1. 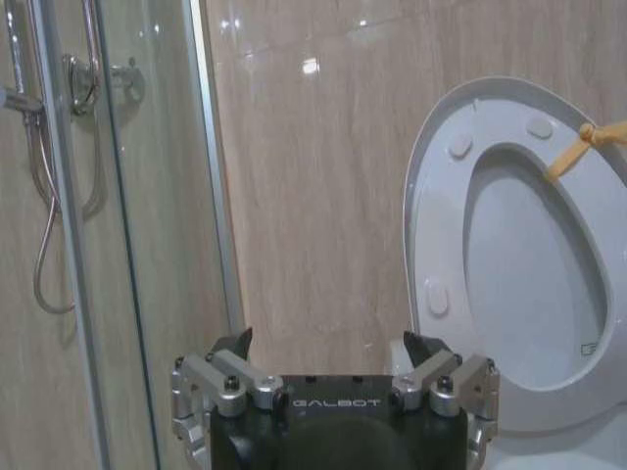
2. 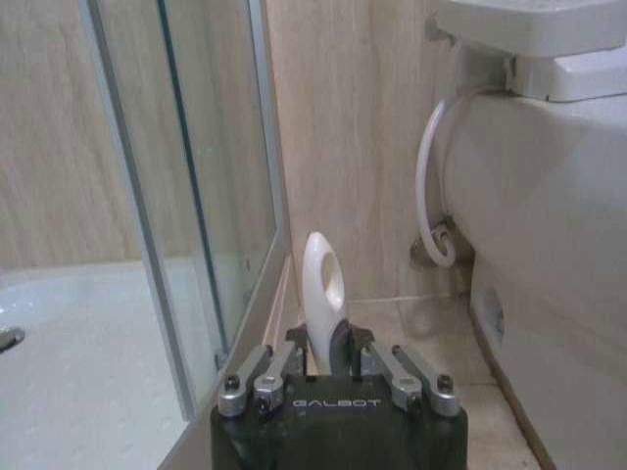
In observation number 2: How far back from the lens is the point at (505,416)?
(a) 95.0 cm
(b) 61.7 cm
b
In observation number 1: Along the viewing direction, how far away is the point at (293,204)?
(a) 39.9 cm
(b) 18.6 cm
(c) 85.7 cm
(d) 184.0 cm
c
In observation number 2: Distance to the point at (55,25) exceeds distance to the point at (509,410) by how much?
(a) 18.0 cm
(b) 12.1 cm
b
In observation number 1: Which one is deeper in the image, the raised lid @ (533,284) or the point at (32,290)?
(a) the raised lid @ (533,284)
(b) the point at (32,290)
b
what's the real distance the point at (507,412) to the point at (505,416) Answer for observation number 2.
1.1 cm
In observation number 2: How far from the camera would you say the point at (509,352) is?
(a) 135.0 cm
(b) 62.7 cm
b
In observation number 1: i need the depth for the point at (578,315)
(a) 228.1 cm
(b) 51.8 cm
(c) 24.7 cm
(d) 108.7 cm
b
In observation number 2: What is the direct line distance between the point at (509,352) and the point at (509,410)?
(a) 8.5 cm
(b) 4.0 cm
a
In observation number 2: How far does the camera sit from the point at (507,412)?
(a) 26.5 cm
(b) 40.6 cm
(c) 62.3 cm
c
